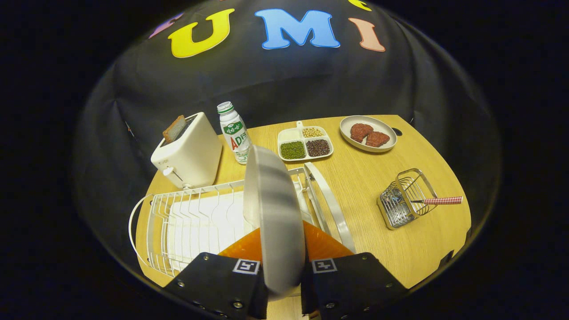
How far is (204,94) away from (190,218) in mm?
552

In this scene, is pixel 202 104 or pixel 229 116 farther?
pixel 202 104

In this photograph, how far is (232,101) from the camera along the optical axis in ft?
1.789

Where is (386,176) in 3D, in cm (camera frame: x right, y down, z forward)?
(24.6, 3.1, 30.5)

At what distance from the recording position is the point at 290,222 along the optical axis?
8.4 cm

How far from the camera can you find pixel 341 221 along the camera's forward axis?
0.132m

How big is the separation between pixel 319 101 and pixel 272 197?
2.194ft

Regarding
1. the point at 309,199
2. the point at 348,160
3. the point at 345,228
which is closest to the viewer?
the point at 345,228

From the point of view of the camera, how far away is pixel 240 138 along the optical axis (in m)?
0.333

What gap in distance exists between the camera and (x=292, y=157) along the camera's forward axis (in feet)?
1.247

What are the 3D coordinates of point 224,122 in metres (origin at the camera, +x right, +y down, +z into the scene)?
(-0.145, -0.114, 0.297)

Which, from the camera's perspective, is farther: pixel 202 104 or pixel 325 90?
pixel 325 90

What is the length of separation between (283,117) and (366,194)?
1.761 feet

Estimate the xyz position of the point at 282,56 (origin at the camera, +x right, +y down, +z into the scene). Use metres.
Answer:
(-0.026, -0.519, 0.436)

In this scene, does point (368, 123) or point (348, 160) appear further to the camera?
point (368, 123)

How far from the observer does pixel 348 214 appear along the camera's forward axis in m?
0.254

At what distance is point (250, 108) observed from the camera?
0.590m

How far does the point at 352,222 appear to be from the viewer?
0.790 ft

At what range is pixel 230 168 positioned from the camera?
39.4 centimetres

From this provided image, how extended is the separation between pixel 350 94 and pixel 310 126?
1.190ft

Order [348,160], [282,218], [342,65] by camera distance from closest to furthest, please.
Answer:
[282,218] < [348,160] < [342,65]

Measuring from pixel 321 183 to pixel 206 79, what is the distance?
0.634m

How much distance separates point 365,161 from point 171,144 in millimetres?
486
